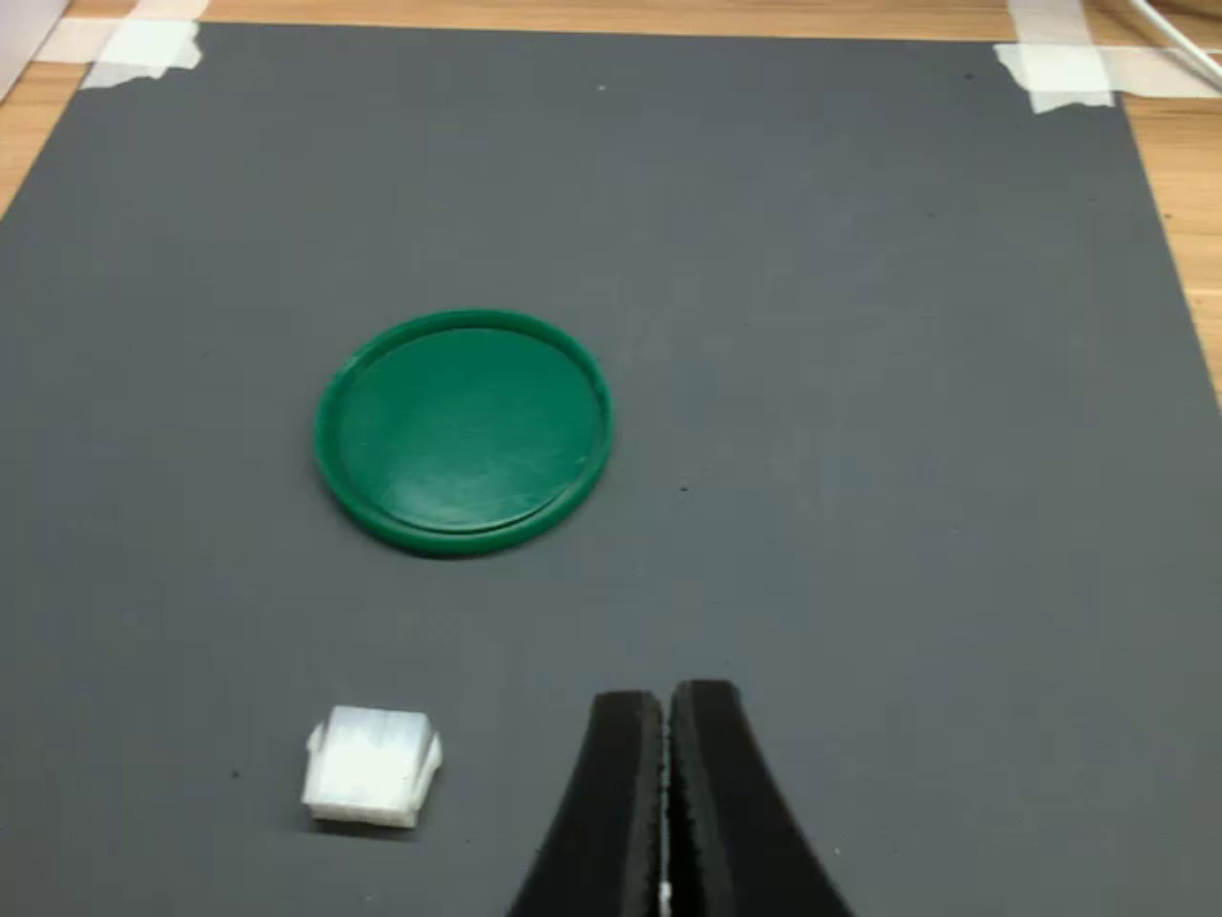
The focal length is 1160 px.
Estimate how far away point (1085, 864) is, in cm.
25.9
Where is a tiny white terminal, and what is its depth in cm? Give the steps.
Pixel: (373, 765)
Edges: (308, 760), (433, 773)
Size in the image = √((433 − 308)² + (773 − 760)²) = 126 px
Real size ≈ 2.9 cm
Depth = focal length × real size ÷ size in the image = 1160 × 2.9 ÷ 126 = 26.7 cm
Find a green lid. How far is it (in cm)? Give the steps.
Pixel: (463, 430)
Edges: (314, 432), (611, 432)
Size in the image = 611 − 314 = 297 px
Real size ≈ 8.5 cm
Depth = focal length × real size ÷ size in the image = 1160 × 8.5 ÷ 297 = 33.2 cm
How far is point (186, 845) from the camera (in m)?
0.27
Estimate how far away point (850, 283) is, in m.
0.37
